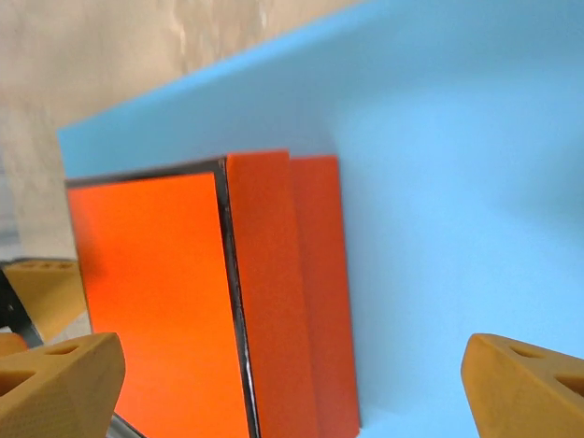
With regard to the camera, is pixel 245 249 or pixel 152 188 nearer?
pixel 245 249

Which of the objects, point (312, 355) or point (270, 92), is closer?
point (312, 355)

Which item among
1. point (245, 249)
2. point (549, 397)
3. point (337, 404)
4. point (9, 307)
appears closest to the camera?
point (549, 397)

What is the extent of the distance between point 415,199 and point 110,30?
27.3 cm

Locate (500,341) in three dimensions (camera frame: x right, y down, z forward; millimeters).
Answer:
(49, 29, 86)

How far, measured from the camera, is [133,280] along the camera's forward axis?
17.6 cm

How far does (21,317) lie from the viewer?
245 millimetres

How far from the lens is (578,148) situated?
0.116 meters

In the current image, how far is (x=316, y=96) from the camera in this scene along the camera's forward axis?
17.4 centimetres

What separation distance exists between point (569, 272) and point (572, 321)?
0.058 ft

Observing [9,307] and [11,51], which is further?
[11,51]

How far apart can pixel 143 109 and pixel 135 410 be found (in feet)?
0.667

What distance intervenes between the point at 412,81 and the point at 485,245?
0.069m

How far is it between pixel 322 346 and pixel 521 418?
0.099 m

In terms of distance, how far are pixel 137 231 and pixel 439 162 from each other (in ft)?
0.432

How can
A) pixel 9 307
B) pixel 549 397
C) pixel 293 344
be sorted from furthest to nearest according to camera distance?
pixel 9 307 → pixel 293 344 → pixel 549 397

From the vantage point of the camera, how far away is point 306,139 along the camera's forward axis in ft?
0.601

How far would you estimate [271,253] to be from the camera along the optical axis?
0.136 meters

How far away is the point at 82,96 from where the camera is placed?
13.29 inches

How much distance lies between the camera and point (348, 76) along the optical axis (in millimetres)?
162

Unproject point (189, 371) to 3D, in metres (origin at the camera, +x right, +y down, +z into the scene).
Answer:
(-0.044, 0.065, 0.156)

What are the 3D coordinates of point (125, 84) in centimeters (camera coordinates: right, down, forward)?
(-13.0, -10.5, 28.4)

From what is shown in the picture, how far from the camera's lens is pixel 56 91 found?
1.229 feet
